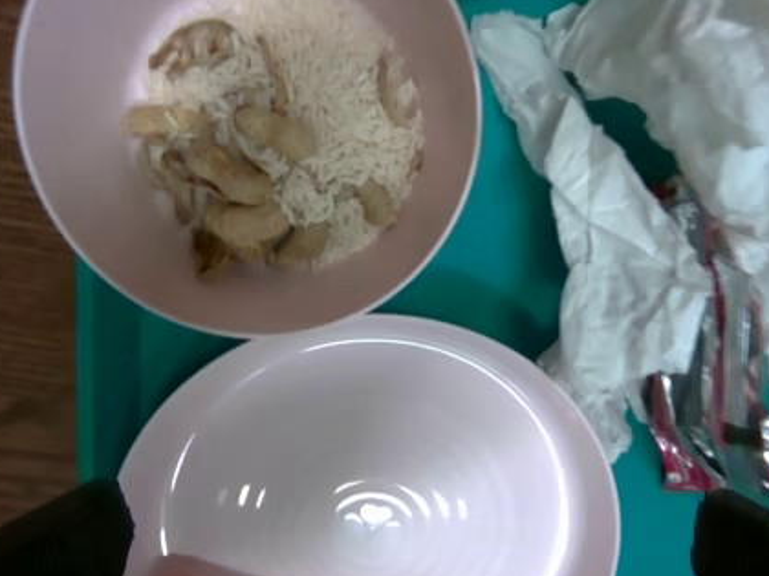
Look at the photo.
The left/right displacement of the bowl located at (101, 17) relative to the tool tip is 0.083 m to the left.
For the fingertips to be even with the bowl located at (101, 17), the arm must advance 0.103 m.
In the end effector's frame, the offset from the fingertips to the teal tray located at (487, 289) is 0.028 m to the right, 0.020 m down and 0.128 m forward.
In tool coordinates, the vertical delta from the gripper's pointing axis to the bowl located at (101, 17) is 0.071 m up.
